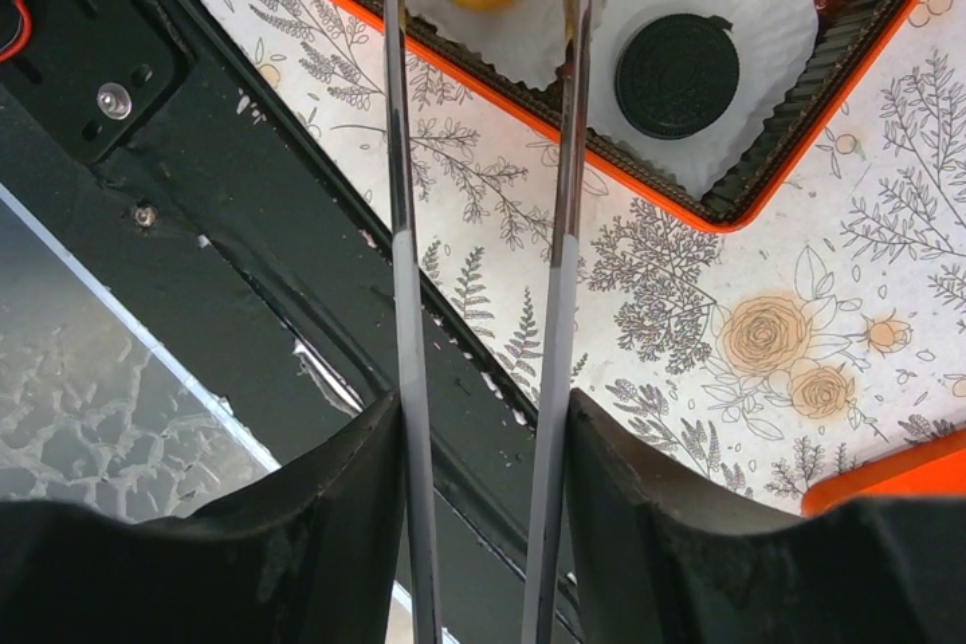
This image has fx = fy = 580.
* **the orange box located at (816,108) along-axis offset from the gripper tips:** 3.8 inches
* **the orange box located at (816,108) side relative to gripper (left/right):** right
